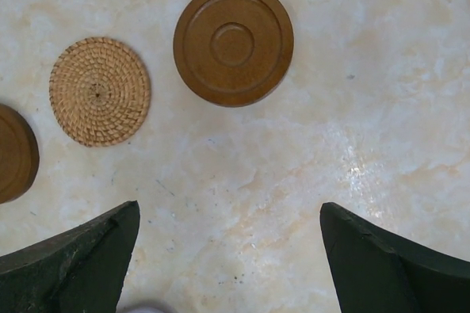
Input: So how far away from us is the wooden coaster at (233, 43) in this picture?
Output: 11.0 in, roughly.
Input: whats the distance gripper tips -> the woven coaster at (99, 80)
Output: Around 8.9 in, I'd say.
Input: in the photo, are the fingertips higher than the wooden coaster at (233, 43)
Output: No.
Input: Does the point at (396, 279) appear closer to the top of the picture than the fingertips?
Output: No.
